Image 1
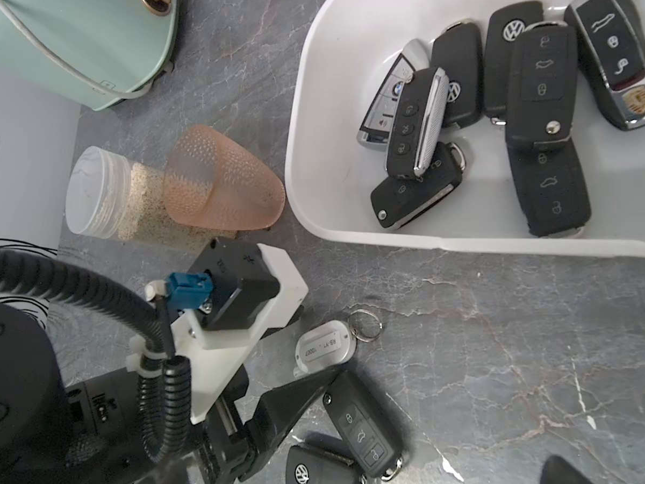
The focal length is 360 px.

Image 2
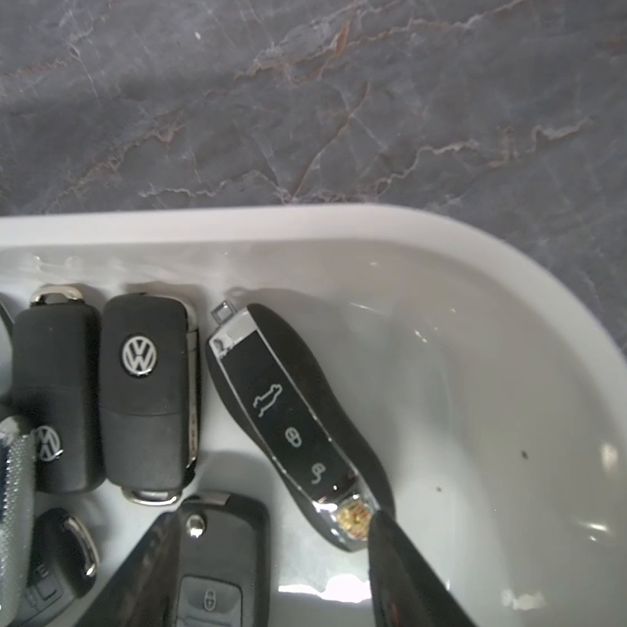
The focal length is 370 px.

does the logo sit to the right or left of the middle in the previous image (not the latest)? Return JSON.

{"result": "right"}

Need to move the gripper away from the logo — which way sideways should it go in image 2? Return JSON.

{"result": "right"}

